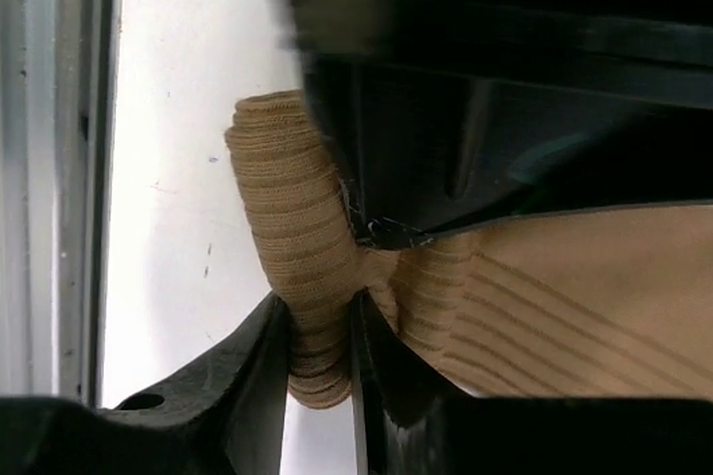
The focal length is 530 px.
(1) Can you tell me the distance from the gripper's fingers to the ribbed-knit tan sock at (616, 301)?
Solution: Distance is 82 mm.
